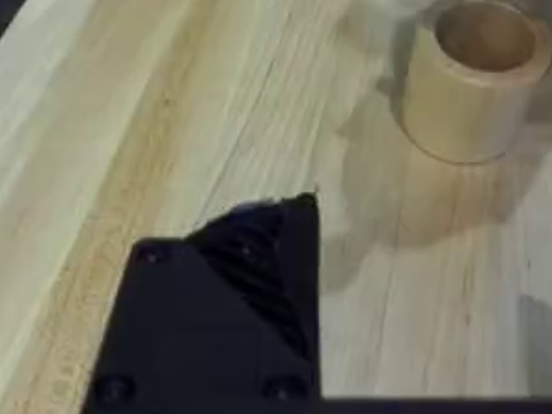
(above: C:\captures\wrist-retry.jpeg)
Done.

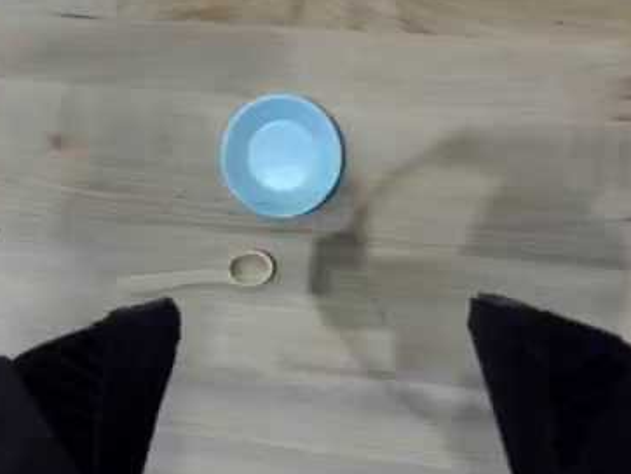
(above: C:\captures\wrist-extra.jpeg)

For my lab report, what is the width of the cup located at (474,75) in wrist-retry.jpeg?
Around 5.5 cm, I'd say.
